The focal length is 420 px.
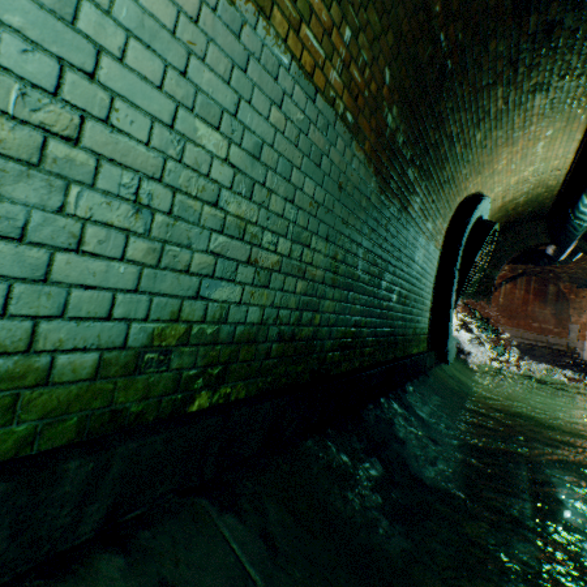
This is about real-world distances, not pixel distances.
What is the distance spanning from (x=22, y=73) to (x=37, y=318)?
0.60 meters

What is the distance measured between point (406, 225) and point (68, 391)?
3.97 m

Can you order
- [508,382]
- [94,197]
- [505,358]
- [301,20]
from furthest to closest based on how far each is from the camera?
[505,358] → [508,382] → [301,20] → [94,197]

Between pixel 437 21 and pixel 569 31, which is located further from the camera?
pixel 569 31

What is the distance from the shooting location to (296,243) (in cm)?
231

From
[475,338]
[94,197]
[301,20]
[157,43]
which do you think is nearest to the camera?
[94,197]

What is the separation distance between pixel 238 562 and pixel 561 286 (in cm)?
2788

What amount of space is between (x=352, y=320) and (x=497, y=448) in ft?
7.10

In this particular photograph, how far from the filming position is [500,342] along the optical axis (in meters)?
26.4

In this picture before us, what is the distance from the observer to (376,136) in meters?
3.13

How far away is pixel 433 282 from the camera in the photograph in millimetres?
6967

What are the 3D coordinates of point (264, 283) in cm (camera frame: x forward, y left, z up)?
(207, 15, 6)

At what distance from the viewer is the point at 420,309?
627 centimetres

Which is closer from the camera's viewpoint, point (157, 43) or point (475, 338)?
point (157, 43)

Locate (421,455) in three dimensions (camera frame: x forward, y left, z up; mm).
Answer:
(3286, -961, -1202)

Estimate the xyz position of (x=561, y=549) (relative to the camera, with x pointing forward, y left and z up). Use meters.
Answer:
(2.80, -1.67, -1.58)

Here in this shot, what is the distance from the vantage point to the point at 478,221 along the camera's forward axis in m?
8.62

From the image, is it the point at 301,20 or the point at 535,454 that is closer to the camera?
the point at 301,20

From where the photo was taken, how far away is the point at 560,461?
4.82 m

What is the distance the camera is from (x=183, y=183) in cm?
144

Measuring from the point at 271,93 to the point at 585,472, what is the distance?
16.3 ft

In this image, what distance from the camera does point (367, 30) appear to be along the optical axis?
8.26 ft

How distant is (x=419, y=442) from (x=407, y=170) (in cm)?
251
